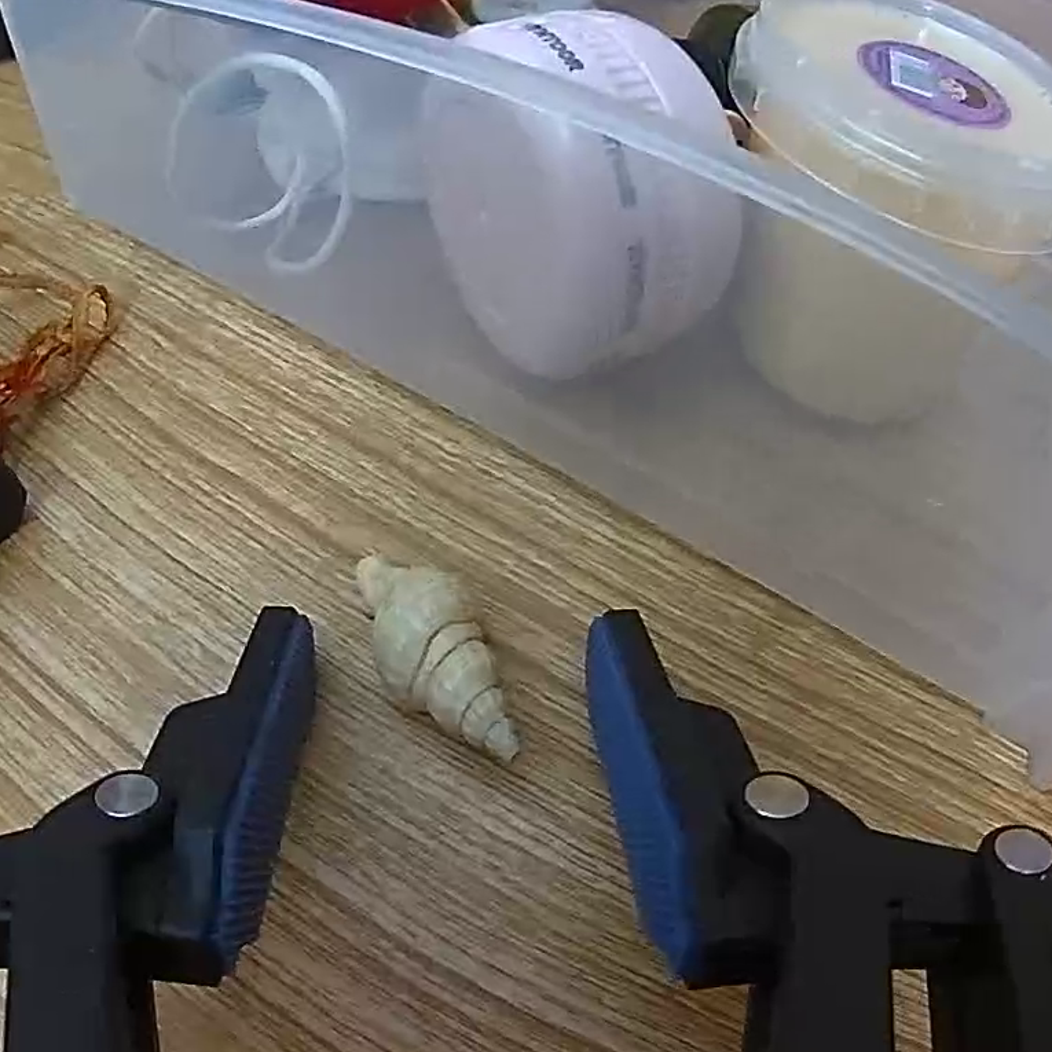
the small cream seashell near column 437, row 655 aperture needed: 1.7 cm
measured distance the small cream seashell near column 437, row 655 to the yellow tub near column 917, row 118: 10.8 cm
